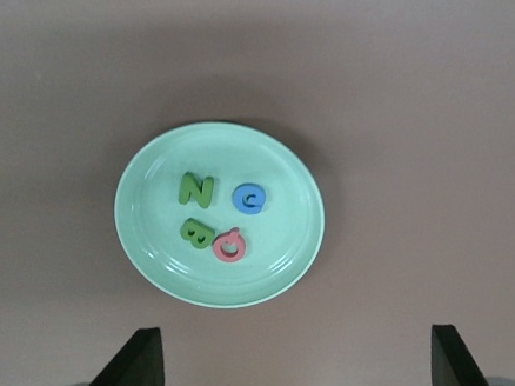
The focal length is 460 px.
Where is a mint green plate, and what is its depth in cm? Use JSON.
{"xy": [232, 153], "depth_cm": 43.2}
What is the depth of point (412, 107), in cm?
42.7
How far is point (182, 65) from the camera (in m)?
0.405
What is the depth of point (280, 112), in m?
0.424
